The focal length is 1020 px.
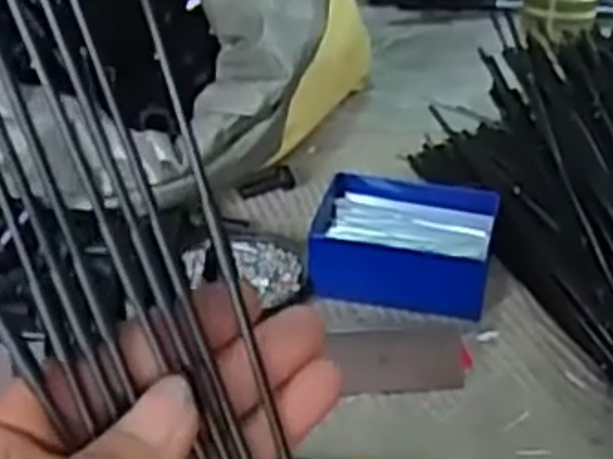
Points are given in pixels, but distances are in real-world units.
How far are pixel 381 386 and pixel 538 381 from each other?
92 mm

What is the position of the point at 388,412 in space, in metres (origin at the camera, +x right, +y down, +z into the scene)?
(0.045, 0.100, 0.559)

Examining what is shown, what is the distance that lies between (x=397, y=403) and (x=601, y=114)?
250mm

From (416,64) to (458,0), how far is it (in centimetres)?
13.2

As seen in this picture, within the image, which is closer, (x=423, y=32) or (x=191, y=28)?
(x=191, y=28)

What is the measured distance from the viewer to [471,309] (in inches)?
24.47

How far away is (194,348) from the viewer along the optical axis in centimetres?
24.6

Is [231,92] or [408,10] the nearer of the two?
[231,92]

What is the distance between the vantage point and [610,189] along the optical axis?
62.0 centimetres

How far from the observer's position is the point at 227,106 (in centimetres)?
66.6

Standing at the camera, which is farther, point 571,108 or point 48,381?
point 571,108

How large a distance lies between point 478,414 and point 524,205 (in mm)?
170

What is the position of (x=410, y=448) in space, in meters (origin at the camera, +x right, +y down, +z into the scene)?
(0.055, 0.117, 0.539)

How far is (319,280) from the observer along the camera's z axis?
2.076 feet

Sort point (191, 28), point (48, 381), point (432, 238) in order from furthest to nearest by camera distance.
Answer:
point (191, 28) > point (432, 238) > point (48, 381)

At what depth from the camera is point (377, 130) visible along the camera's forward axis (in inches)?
32.49

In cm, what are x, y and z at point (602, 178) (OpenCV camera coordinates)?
(18.5, -3.2, 62.7)

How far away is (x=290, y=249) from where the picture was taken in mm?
666

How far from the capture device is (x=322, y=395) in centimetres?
26.0

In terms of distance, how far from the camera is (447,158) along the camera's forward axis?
75.2cm

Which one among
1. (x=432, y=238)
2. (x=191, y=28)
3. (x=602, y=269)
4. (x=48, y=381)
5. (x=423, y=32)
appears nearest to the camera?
(x=48, y=381)

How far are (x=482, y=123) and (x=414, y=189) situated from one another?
0.376 ft

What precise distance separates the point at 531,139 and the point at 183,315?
485mm
